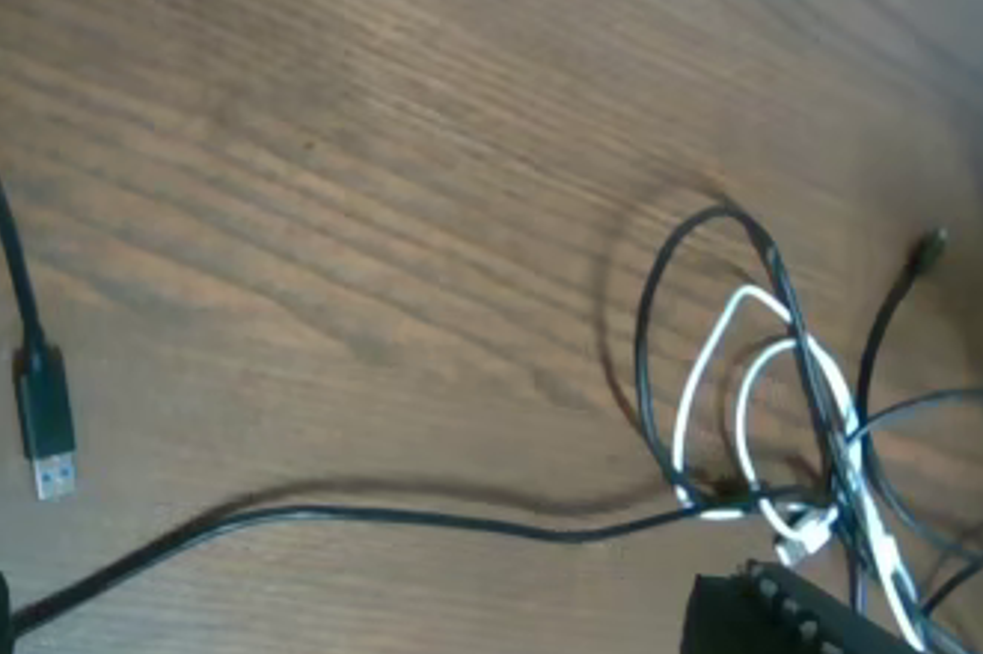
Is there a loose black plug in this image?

Yes

